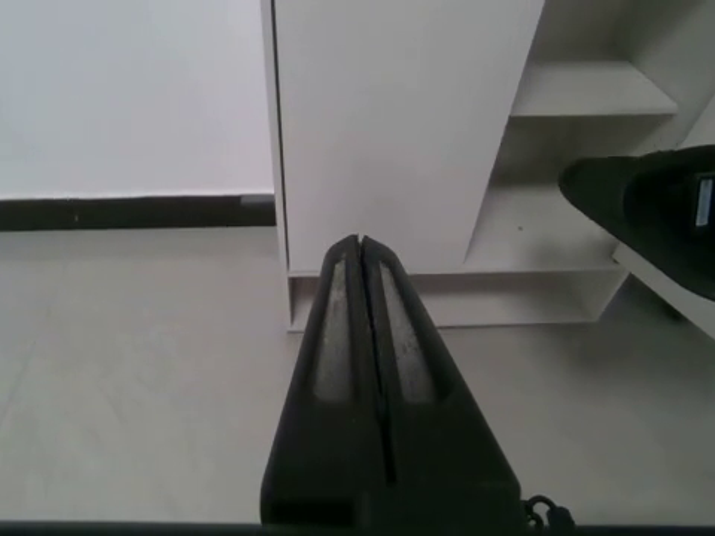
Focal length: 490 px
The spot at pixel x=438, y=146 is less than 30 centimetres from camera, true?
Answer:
Nope.
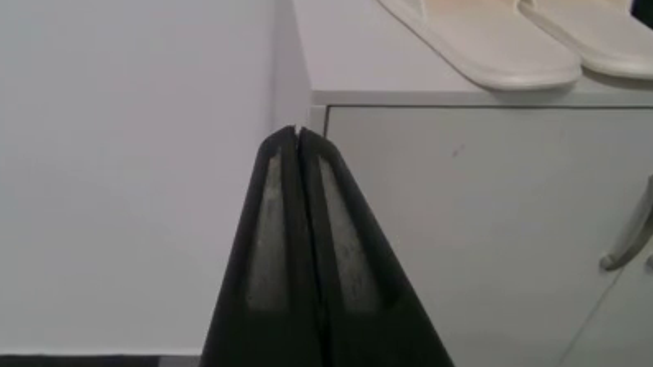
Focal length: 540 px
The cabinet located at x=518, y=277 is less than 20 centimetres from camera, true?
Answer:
Nope.
